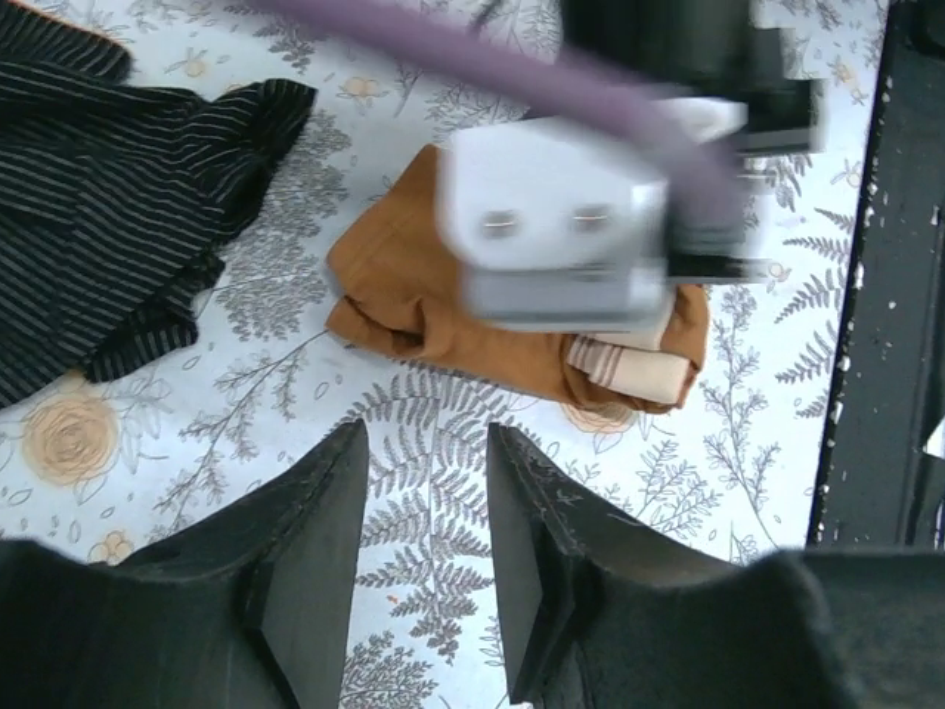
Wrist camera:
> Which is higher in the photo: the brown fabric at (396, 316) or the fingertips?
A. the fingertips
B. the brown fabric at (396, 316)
B
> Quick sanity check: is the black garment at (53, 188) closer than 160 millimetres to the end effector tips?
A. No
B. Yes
A
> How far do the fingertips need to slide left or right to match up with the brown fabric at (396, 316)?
1.4 centimetres left.
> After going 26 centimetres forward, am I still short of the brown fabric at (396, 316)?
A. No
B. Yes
A
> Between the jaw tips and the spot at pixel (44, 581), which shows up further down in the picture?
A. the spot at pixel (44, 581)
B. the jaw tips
A
